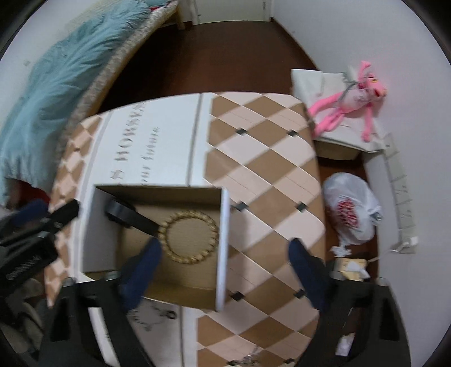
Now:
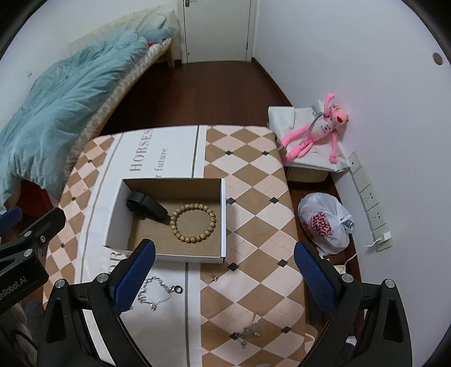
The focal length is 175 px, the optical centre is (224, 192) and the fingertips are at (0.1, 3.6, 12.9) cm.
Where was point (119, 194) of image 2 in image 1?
[92, 204]
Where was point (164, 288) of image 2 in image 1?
[157, 311]
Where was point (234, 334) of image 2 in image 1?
[232, 361]
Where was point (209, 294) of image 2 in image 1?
[207, 323]
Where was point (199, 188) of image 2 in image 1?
[196, 193]
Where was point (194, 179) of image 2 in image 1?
[186, 185]
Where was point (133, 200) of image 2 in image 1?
[109, 212]
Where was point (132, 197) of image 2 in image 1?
[108, 208]
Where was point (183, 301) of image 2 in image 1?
[178, 327]
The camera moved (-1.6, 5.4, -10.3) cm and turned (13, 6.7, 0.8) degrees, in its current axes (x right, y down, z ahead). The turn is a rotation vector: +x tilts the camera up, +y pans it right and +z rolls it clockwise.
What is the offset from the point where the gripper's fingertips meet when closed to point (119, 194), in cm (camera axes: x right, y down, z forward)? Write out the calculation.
Same point in image 1: (92, 204)
Lens distortion: too large to triangulate
Depth: about 25.1 cm
Right of the camera: about -17.4 cm
Down from the camera: about 0.4 cm
From the fingertips = (right, down, depth) - fingertips = (-17.4, 0.4, 25.1) - (0.1, 3.6, 12.9) = (-17.5, -3.2, 12.2) cm
Would closing now pinch that exact spot? no
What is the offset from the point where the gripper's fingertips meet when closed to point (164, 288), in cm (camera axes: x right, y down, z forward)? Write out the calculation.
Same point in image 1: (157, 311)
Lens distortion: too large to triangulate
Depth: about 24.3 cm
Right of the camera: about -9.8 cm
Down from the camera: about 15.8 cm
From the fingertips = (right, down, depth) - fingertips = (-9.8, 15.8, 24.3) - (0.1, 3.6, 12.9) = (-9.9, 12.2, 11.4) cm
Would closing now pinch that exact spot? no
